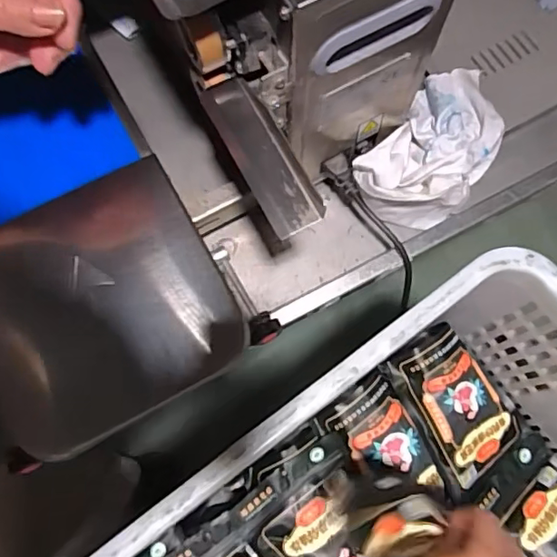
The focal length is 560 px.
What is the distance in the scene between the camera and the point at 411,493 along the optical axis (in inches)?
18.65

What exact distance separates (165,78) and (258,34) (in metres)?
0.295

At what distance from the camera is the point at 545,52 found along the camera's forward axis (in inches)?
24.63

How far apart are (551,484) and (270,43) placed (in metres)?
0.558

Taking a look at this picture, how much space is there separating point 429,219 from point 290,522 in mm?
336

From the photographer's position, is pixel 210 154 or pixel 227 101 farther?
pixel 210 154

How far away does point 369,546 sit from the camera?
0.509 metres

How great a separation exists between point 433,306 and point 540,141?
0.265 metres

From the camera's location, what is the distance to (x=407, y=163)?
564mm

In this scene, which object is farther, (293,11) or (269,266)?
(269,266)

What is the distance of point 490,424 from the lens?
0.625 metres

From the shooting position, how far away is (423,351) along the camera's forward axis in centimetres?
60.5

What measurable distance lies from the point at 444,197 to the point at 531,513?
36.2 cm

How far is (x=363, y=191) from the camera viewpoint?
1.702 feet

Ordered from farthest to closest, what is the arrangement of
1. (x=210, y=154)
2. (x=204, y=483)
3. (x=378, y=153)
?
1. (x=210, y=154)
2. (x=378, y=153)
3. (x=204, y=483)

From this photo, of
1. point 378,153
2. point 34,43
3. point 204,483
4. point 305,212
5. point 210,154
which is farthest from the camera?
point 210,154

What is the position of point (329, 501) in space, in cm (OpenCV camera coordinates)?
(5.2, 22.7, 56.8)

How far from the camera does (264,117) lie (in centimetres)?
38.3

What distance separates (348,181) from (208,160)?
15.5 centimetres

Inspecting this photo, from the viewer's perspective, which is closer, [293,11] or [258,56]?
[293,11]

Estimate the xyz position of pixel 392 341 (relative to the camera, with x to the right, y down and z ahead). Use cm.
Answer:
(9.0, 5.0, 44.1)

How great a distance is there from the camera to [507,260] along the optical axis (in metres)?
0.459

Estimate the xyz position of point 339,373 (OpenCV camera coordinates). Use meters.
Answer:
(0.048, 0.074, 0.435)
